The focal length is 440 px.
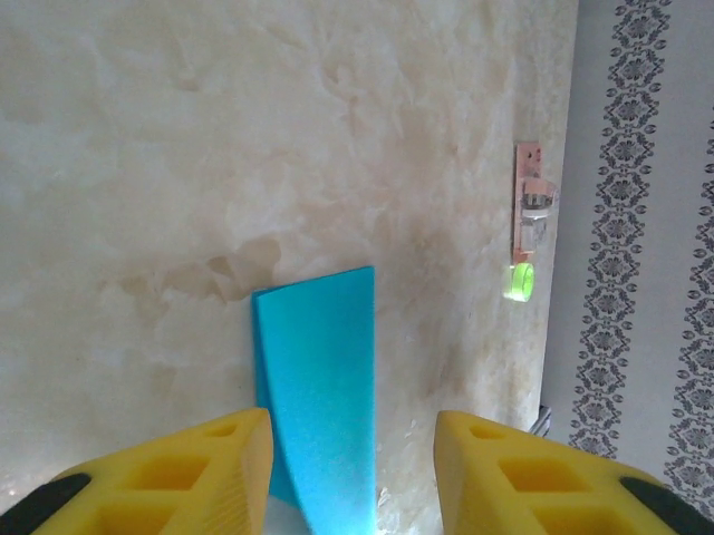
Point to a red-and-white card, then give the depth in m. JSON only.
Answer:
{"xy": [531, 201], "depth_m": 0.487}

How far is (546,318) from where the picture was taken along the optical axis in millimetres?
666

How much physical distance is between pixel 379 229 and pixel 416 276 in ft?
0.204

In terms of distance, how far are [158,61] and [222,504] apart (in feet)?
0.487

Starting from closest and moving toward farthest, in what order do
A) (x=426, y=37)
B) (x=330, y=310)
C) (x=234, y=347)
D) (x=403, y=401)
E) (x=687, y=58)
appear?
(x=234, y=347)
(x=330, y=310)
(x=426, y=37)
(x=403, y=401)
(x=687, y=58)

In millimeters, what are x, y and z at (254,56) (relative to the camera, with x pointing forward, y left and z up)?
(185, 40, 91)

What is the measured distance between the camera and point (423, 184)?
0.313 meters

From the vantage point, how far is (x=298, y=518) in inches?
9.48

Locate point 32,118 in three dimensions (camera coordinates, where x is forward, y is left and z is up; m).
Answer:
(0.126, 0.092, 0.044)

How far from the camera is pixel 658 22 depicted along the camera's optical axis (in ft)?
2.062

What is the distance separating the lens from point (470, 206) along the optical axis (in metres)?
0.385

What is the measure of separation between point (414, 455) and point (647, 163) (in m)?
0.573

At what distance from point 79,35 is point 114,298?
3.28 inches

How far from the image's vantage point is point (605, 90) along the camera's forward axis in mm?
670

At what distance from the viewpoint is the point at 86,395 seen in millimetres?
146

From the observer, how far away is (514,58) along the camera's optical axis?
43.6 centimetres

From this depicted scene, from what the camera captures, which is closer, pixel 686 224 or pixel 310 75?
pixel 310 75

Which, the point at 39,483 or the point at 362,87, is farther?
the point at 362,87

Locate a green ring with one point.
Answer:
[517,281]
